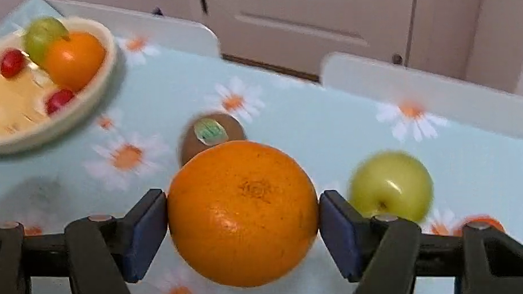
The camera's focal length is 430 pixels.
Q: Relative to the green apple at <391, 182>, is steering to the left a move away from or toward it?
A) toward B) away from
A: B
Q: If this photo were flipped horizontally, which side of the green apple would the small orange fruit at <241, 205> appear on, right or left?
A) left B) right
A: B
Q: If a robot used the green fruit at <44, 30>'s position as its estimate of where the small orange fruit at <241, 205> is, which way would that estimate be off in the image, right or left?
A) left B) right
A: A
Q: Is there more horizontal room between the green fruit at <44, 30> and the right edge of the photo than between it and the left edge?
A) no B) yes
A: B
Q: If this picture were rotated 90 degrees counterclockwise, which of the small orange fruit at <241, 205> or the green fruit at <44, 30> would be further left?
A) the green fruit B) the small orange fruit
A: A
